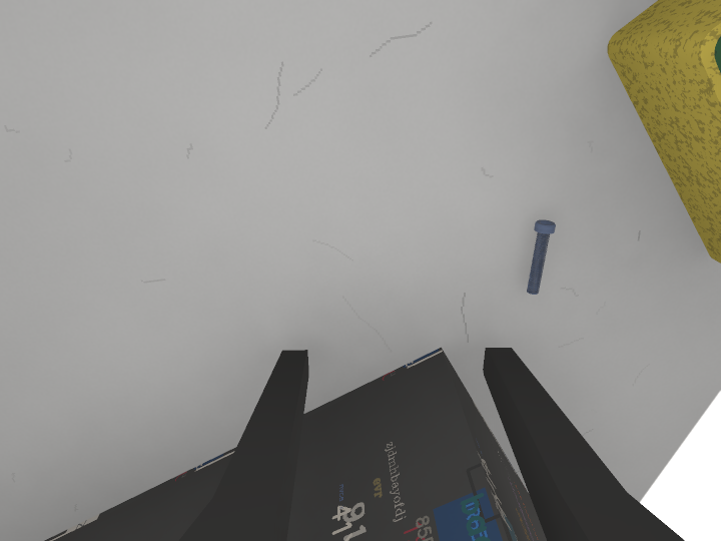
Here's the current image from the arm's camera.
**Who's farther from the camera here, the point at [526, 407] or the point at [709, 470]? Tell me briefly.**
The point at [709, 470] is further.

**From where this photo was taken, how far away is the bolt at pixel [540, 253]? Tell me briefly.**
Around 116 millimeters.

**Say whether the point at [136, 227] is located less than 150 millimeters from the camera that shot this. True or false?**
true

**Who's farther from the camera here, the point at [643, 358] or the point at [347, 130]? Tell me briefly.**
Probably the point at [643, 358].

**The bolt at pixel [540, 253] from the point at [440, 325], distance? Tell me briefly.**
My estimate is 31 millimeters.

